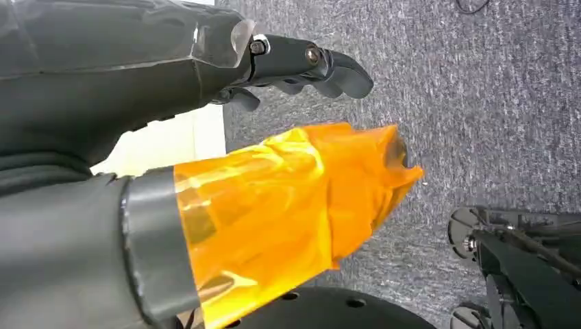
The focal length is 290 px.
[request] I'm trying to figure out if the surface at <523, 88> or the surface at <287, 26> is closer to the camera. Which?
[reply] The surface at <523, 88>
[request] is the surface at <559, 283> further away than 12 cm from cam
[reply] Yes
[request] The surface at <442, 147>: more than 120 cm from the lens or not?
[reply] No
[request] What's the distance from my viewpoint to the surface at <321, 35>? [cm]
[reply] About 70.1 cm
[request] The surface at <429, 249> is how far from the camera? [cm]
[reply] About 54.8 cm
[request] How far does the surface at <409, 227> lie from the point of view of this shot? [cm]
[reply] About 57.3 cm
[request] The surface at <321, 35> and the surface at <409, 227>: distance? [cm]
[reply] About 47.9 cm
